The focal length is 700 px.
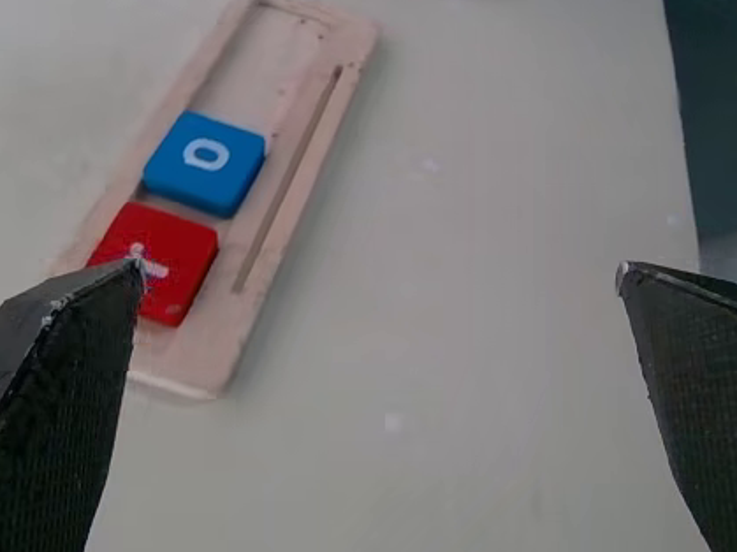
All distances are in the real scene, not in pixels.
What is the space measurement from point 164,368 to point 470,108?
6.20 inches

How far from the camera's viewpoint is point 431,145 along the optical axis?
0.261 meters

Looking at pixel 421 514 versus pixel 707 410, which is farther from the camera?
pixel 421 514

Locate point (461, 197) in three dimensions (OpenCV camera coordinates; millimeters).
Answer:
(33, -28, 250)

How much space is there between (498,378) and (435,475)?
1.46 inches

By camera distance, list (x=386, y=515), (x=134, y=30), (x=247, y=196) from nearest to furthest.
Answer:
(x=386, y=515) < (x=247, y=196) < (x=134, y=30)

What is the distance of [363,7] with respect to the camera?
29.6 cm

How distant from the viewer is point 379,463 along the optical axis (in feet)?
0.638

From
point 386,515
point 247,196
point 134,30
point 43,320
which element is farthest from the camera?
point 134,30

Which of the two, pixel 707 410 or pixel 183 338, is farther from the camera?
pixel 183 338

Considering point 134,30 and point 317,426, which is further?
point 134,30

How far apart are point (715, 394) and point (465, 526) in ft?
0.399

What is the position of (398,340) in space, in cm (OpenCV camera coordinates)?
(0.9, 2.0, 21.6)

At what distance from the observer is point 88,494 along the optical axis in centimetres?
8.0

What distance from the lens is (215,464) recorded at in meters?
0.185

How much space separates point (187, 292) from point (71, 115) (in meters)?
0.089

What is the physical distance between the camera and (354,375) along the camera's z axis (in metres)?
0.206

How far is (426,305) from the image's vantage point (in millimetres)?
224

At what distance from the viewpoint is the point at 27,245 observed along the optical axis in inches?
8.11

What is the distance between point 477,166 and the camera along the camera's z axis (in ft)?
0.851

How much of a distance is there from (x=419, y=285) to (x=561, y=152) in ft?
0.295

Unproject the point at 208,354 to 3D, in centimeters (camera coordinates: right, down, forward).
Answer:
(-4.6, 2.2, 19.8)

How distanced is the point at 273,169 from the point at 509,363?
3.95 inches
